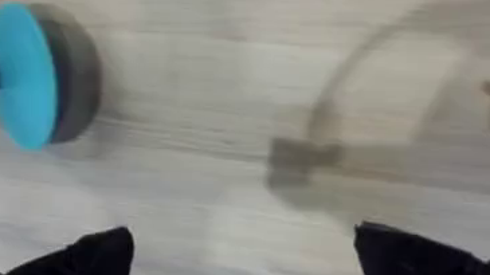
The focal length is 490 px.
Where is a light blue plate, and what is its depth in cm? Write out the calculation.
Location: (22, 58)
Opposite edges: (17, 4), (30, 147)
Apparent size = sqrt((30 - 17)**2 + (147 - 4)**2) = 144 px
Actual size ~ 11.6 cm
Distance = focal length * actual size / apparent size = 490 * 11.6 / 144 = 39.5 cm
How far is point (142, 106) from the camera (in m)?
0.40
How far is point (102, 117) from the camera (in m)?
0.41
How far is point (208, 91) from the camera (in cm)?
38.5
